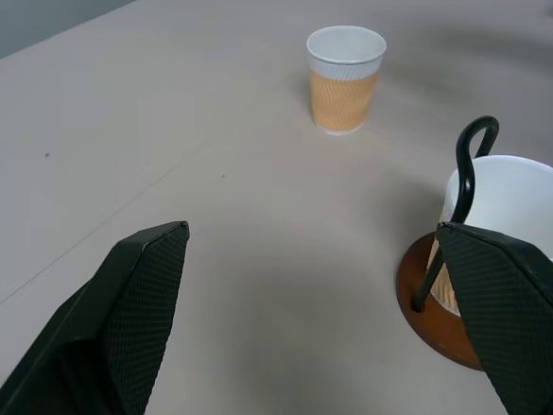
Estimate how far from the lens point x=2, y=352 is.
approx. 0.255 metres

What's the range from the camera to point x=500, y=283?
approx. 0.076 metres

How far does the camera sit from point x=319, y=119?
approx. 0.380 metres

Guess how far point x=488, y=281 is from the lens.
approx. 0.081 metres

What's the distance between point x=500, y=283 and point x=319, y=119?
approx. 0.321 metres

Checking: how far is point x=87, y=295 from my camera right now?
approx. 0.065 metres

